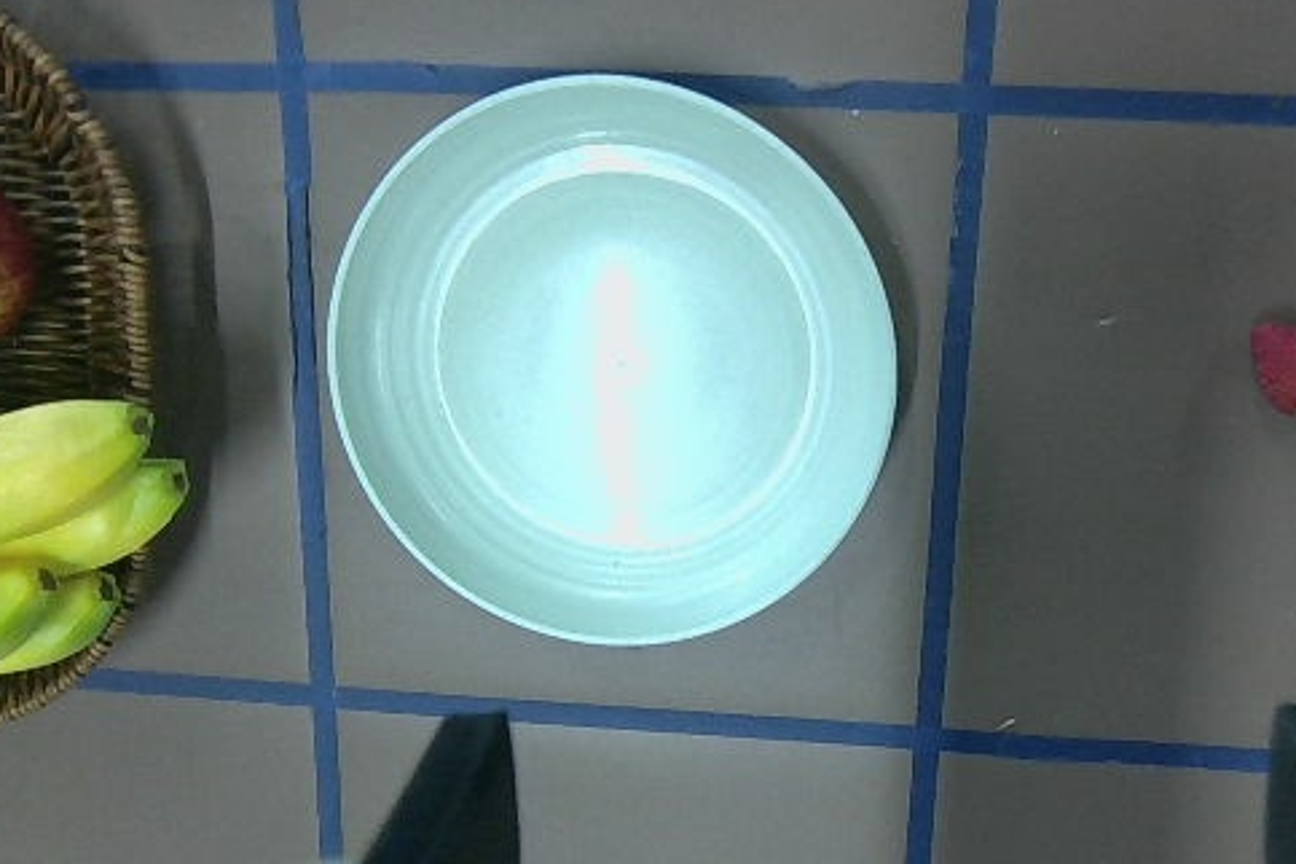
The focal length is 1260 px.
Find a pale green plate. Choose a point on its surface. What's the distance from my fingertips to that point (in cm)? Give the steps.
Where the fingertips would meet: at (890, 735), depth ≈ 15.9 cm
Pale green plate: at (607, 339), depth ≈ 44.5 cm
Ahead = object depth − fingertip depth = 44.5 − 15.9 = 28.6 cm
Right of the fingertips ≈ -8.0 cm
Down from the fingertips ≈ -7.1 cm
Straight-line distance = √(ahead² + right² + down²) = √(28.6² + (-8.0)² + (-7.1)²) = 30.5 cm
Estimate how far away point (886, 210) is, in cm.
43.4
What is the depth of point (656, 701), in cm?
48.6
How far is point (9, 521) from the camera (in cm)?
38.5
